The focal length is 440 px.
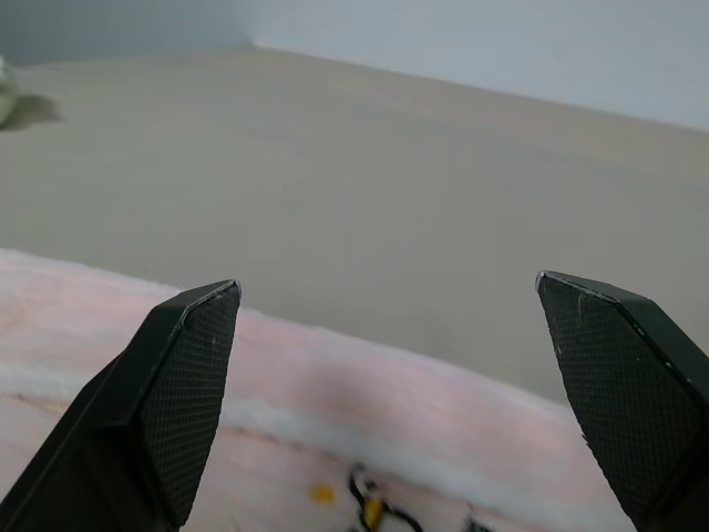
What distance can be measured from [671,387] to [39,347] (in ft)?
0.636

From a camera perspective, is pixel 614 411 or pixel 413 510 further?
pixel 413 510

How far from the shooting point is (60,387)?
0.150m

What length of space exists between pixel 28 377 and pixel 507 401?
0.556 feet

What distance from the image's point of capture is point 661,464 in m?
0.063

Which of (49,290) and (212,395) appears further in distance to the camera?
(49,290)

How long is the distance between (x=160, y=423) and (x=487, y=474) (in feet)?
0.347

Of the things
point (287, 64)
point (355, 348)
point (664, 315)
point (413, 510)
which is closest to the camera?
point (664, 315)

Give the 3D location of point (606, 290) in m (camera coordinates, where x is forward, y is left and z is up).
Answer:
(0.081, -0.048, -0.005)

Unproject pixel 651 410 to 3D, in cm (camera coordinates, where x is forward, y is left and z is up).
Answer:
(6.5, -4.6, -2.2)

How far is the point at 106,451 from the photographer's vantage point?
0.185 ft

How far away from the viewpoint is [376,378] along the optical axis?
6.08 inches

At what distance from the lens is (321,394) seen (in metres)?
0.150

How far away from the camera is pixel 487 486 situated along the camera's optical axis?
0.129m

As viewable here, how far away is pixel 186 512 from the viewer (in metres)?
0.071

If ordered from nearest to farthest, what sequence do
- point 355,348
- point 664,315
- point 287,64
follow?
point 664,315 < point 355,348 < point 287,64

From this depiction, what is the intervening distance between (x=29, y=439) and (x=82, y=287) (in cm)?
7.2

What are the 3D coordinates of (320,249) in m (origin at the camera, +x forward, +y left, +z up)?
(0.242, 0.016, 0.008)

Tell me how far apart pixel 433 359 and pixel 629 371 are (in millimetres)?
104

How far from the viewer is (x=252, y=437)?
13.9 cm

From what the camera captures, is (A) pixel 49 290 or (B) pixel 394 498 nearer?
(B) pixel 394 498

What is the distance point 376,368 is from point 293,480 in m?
0.047

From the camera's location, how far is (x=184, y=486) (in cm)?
7.0
